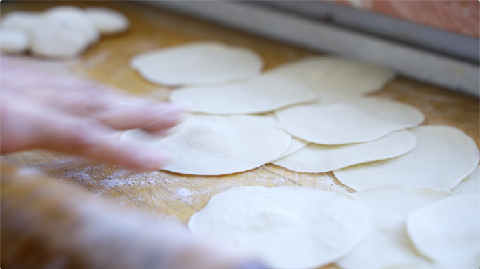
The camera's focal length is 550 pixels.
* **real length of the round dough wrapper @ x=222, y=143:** 9.0 cm
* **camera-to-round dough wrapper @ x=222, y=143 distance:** 29.8 cm
